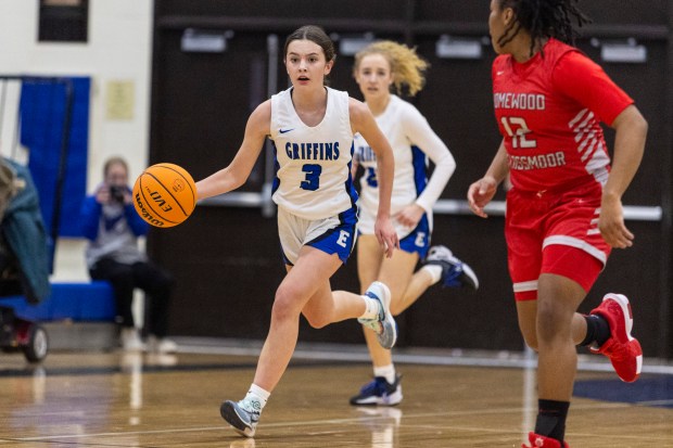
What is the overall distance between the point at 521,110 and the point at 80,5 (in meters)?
11.8

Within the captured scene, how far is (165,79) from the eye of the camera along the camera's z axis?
752 inches

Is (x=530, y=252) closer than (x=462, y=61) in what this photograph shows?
Yes

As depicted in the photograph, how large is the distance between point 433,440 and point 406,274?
2845 mm

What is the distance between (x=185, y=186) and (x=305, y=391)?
13.0 ft

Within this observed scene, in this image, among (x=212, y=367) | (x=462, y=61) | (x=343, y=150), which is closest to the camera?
(x=343, y=150)

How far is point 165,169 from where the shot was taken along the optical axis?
8.83m

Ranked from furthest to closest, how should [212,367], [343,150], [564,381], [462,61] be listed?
[462,61]
[212,367]
[343,150]
[564,381]

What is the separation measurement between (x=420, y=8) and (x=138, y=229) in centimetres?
288

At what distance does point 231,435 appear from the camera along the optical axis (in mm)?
8820

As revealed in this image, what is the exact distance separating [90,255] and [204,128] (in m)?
1.91

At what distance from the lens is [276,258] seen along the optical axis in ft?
62.0

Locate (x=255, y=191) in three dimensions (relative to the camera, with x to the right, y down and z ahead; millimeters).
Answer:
(-622, -250, 18870)

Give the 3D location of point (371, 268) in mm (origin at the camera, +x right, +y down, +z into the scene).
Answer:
(168, 212, 11719)

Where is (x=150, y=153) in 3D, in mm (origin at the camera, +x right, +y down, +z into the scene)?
(-1438, -545, 18961)

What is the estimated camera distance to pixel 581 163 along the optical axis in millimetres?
7628

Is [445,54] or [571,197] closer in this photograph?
[571,197]

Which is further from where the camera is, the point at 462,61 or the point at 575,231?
the point at 462,61

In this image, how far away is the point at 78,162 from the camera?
18.9 meters

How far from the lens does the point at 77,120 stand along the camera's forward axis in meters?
18.9

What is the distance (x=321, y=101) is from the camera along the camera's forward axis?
9.19m

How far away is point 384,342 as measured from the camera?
10.4m

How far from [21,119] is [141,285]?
209 centimetres
